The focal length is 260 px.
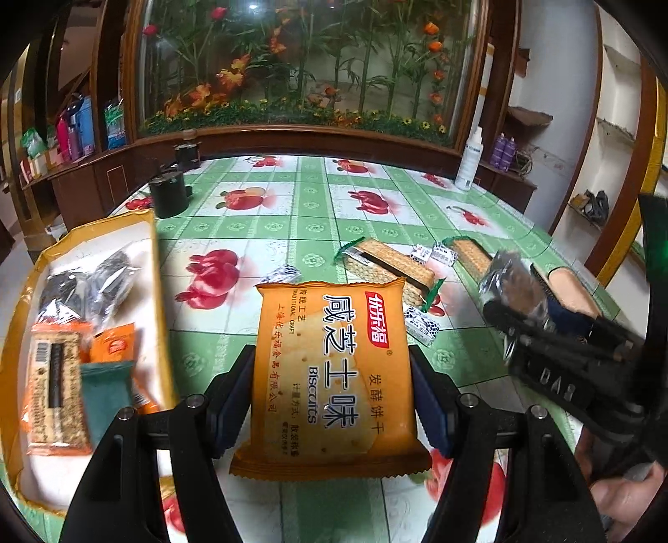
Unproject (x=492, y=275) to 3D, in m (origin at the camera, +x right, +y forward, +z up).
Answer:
(0.122, 0.168, 0.004)

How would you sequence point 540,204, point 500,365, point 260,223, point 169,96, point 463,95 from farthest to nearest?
point 540,204, point 463,95, point 169,96, point 260,223, point 500,365

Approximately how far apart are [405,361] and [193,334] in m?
0.17

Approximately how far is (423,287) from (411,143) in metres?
1.21

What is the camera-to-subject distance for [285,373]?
3.97 inches

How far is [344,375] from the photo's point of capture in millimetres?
100

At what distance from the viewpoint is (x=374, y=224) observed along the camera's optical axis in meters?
0.35

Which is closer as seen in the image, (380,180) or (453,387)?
(453,387)

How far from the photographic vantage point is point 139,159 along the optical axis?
3.124ft

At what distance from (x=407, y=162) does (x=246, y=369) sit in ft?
4.58

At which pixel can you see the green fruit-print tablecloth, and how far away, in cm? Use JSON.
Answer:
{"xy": [309, 216], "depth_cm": 34.6}

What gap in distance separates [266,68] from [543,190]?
68.59 inches

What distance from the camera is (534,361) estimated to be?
0.291ft

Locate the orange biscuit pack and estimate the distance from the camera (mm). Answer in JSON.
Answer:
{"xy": [334, 376], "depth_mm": 100}

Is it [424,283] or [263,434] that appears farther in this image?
[424,283]

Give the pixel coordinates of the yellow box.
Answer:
(161,292)

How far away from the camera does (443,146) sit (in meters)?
1.21

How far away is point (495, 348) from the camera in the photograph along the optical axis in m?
0.21

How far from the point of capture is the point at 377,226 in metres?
0.35

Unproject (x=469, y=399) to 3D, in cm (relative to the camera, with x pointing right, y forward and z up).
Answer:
(4.7, 7.2, -4.1)
